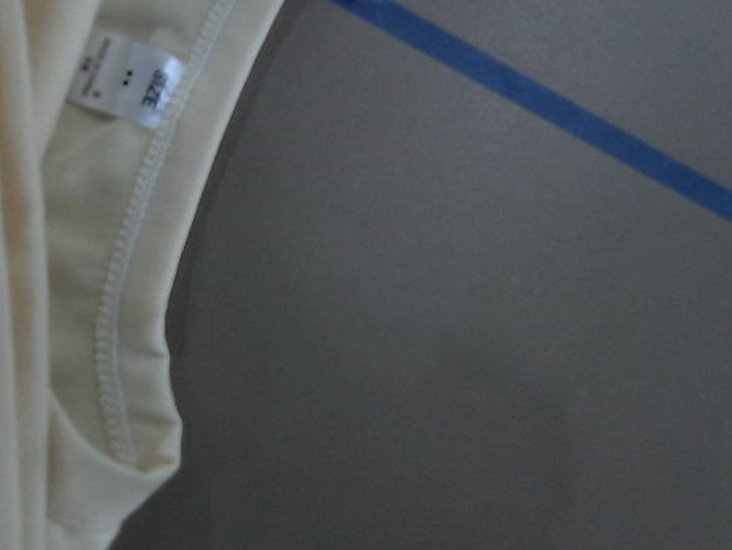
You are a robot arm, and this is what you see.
Compared to the surface at (29, 415), how much farther from the lens is the surface at (318, 56)? Answer in millimeters. A rough figure will do. Digits only.
35

Compared to the surface at (71, 107), how much farther from the lens is the surface at (639, 374)? Answer in millimeters. A rough figure will do. Digits only.
39

Compared to the surface at (73, 281), how much farther from the lens is the surface at (721, 148)? Answer in millimeters. A rough figure will do. Digits only.
64

Tell me how far into the scene the surface at (125, 54) sits, measured from the camera. Answer in millimeters. A rough figure will do. Digits only.
155

